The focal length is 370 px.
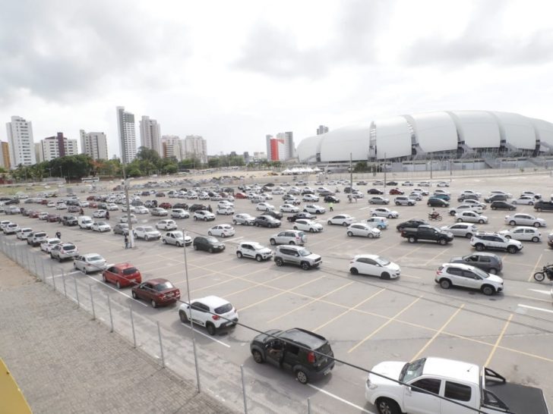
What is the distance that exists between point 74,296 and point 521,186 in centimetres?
8414

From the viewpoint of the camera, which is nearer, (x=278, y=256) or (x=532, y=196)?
(x=278, y=256)

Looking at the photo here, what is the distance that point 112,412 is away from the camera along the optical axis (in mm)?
10195

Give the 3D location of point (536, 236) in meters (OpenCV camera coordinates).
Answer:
(21.24, 2.45, 30.33)

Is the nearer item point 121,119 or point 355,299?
point 355,299

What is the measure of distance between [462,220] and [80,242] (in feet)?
137

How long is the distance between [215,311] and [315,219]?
3312 cm

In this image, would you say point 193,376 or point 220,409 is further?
point 193,376

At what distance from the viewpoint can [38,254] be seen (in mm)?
35531

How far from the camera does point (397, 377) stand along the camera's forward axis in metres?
10.0

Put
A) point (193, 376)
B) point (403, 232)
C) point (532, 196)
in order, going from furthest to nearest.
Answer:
point (532, 196) → point (403, 232) → point (193, 376)

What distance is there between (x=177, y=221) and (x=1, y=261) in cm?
2243

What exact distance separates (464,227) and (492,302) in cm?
1714

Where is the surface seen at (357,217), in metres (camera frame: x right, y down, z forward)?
(10.48, 1.33, 48.12)

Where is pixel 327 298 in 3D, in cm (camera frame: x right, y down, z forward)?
(266, 475, 1928)

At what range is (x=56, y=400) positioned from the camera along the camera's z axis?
10.9m

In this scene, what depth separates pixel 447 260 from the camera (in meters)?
26.3

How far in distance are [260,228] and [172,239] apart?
11.3m

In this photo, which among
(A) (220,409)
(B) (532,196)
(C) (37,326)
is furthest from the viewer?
(B) (532,196)

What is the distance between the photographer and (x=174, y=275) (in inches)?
985

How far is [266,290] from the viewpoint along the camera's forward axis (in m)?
21.0

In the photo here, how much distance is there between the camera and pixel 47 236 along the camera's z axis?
41.4 m

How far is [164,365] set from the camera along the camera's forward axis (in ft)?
41.4
